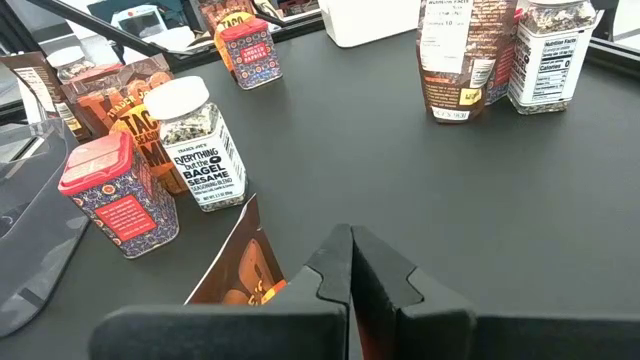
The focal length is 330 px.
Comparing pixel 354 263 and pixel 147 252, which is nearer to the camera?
pixel 354 263

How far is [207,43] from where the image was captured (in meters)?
0.666

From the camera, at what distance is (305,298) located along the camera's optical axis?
6.1cm

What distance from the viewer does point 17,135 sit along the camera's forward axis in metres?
0.326

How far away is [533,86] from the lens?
0.280 m

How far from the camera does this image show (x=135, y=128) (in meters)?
0.277

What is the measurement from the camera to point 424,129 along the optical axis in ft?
1.035

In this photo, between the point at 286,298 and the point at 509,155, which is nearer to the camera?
the point at 286,298

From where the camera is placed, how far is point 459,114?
12.07 inches

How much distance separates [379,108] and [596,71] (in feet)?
0.722

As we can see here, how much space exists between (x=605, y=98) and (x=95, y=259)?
0.473m

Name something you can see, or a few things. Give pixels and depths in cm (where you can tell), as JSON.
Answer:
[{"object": "orange-brown packet", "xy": [240, 272]}, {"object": "red tin", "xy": [118, 196], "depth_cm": 22.9}, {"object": "white-lidded jar", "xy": [203, 147], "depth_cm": 24.5}, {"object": "brown packets", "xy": [127, 118], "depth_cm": 27.0}]

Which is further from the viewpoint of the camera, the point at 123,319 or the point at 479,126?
the point at 479,126

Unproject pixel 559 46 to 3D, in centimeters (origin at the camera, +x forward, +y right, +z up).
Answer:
(25.7, 19.1, 10.8)

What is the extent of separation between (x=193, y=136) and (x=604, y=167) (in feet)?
0.981

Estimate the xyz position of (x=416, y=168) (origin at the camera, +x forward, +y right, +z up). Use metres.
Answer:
(0.275, 0.081, 0.011)

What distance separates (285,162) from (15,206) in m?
0.308

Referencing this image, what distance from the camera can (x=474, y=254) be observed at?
0.664 feet
